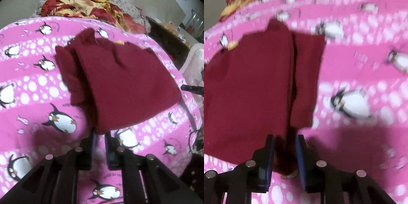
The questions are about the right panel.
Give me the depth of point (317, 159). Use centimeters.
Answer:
8.6 centimeters
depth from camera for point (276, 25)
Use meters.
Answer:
0.207 meters
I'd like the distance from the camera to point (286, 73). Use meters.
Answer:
0.162 meters
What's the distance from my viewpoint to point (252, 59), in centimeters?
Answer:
19.8 centimeters
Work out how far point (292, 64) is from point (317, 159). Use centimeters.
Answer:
12.8 centimeters
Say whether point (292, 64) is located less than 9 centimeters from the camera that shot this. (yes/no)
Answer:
no
